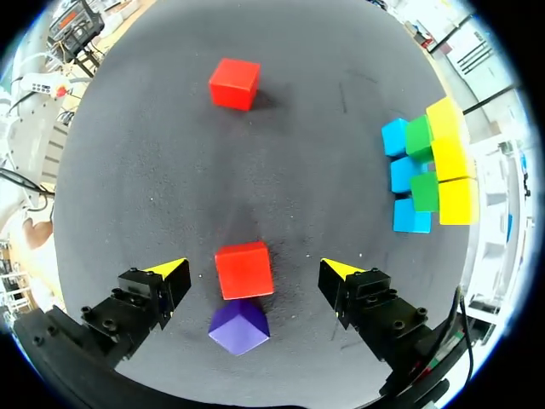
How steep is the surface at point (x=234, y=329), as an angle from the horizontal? 1 deg
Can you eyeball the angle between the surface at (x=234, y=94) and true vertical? 2 deg
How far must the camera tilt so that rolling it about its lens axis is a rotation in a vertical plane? 82 deg
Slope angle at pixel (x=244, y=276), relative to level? 1 deg
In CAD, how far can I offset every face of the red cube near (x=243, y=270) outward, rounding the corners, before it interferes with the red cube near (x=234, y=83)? 96 mm
